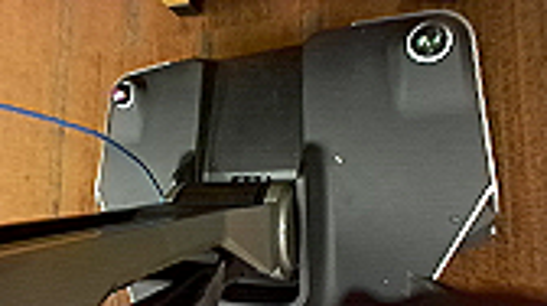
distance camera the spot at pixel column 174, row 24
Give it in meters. 0.908 m.
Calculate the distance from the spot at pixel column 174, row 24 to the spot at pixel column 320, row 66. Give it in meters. 0.651 m.
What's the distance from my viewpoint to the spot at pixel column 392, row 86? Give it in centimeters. 40.5 cm.
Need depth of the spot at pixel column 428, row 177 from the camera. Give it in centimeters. 36.7 cm.
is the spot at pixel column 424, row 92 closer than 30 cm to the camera No.
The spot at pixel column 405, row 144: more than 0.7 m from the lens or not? No.
